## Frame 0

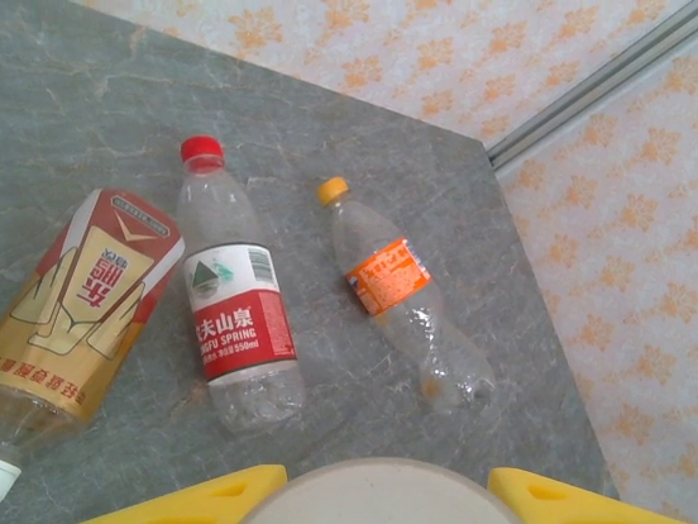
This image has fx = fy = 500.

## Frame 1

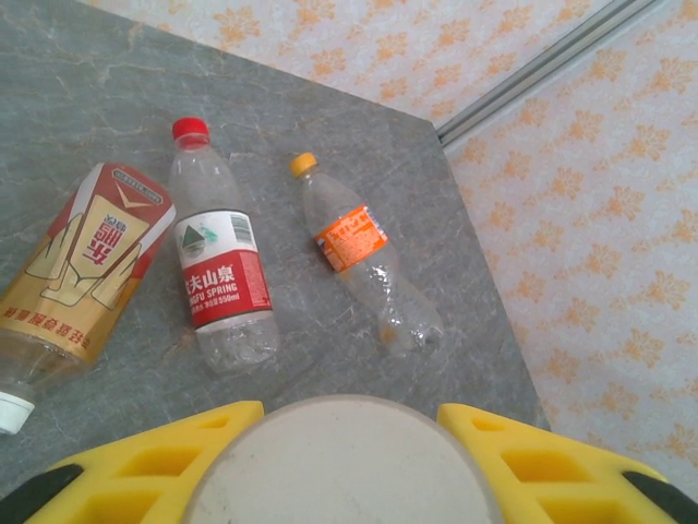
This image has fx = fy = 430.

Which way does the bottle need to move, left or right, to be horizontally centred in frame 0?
right
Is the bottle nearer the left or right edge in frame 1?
left
